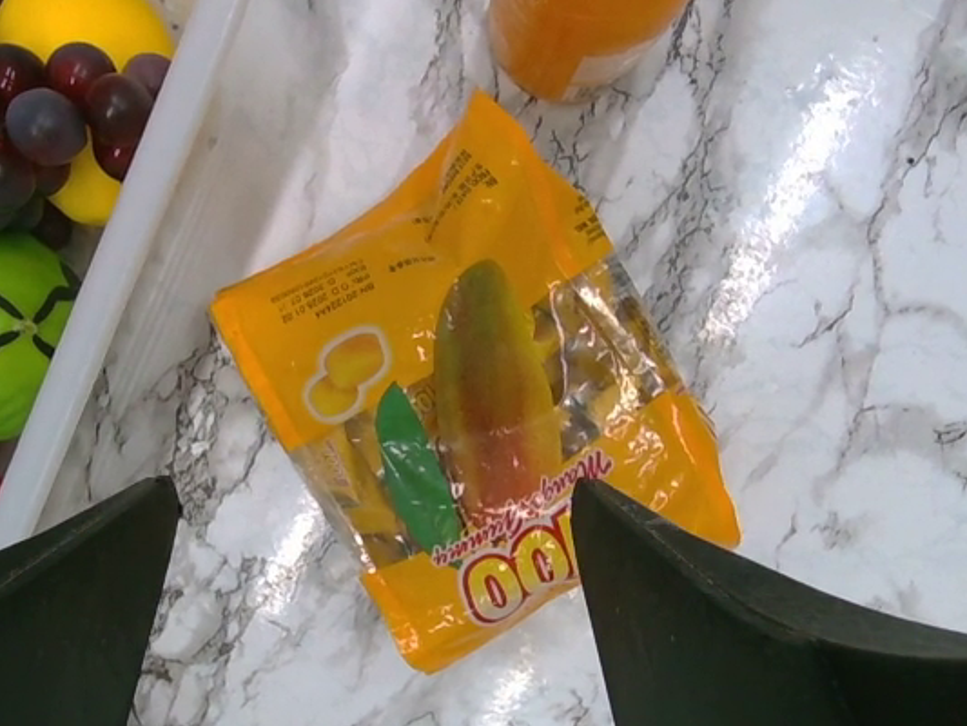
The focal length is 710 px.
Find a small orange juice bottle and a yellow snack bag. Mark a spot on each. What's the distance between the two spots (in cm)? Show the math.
Small orange juice bottle: at (570, 22), depth ≈ 21.2 cm
Yellow snack bag: at (454, 360), depth ≈ 22.6 cm
Difference across the image ≈ 10.6 cm
Depth difference = 22.6 − 21.2 = 1.4 cm
Total distance = √(difference across the image² + depth difference²) = √(10.6² + 1.4²) = 10.7 cm
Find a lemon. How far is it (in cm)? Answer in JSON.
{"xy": [62, 4], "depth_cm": 22.5}
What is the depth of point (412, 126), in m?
0.290
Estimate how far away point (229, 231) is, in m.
0.300
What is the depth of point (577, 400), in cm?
24.2
